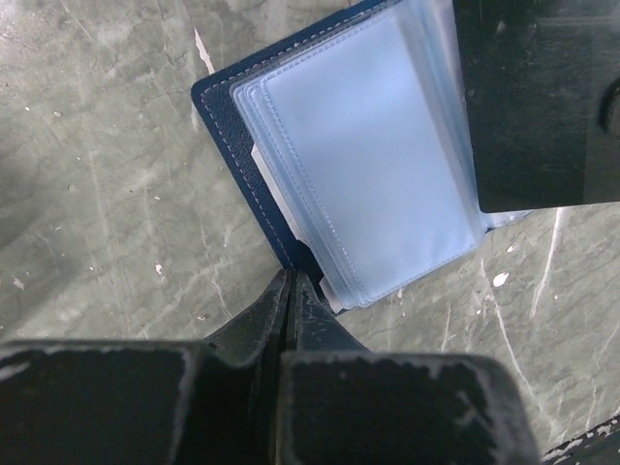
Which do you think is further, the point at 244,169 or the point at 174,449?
the point at 244,169

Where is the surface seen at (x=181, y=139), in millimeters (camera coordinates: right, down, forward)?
(-44, -33, 130)

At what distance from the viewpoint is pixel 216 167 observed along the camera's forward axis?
0.14 m

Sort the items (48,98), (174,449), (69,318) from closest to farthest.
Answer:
(174,449) → (48,98) → (69,318)

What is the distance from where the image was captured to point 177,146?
0.426ft

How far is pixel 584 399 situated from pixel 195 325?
22.9 cm

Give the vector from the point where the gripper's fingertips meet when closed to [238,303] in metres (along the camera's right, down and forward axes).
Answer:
(-0.030, 0.009, 0.004)

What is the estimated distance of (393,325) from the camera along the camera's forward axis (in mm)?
174

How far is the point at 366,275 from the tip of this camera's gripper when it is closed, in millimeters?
22

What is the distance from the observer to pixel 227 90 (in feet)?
0.41

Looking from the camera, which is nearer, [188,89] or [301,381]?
[301,381]

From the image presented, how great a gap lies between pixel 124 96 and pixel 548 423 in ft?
0.90

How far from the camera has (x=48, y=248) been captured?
13.1cm

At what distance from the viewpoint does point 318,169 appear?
0.13 m

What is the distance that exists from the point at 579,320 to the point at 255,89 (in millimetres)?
202

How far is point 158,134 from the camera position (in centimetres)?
12.7

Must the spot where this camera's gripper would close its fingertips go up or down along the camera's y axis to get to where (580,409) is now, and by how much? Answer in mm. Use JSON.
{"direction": "down", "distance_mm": 85}

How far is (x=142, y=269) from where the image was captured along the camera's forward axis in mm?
140

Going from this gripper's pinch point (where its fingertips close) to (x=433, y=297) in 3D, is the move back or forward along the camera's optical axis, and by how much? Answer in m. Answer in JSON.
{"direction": "forward", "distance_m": 0.025}

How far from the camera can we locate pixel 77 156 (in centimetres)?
12.4

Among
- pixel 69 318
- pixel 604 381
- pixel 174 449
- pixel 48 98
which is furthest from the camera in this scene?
pixel 604 381

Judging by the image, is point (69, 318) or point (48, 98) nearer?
point (48, 98)

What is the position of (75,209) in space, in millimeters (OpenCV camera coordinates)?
(-80, -9, 129)

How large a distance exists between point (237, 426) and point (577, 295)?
20.5 cm

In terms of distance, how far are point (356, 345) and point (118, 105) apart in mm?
106

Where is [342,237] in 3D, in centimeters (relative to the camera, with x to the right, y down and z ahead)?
(1.3, 0.1, 14.3)

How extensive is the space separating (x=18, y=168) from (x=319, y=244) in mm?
103
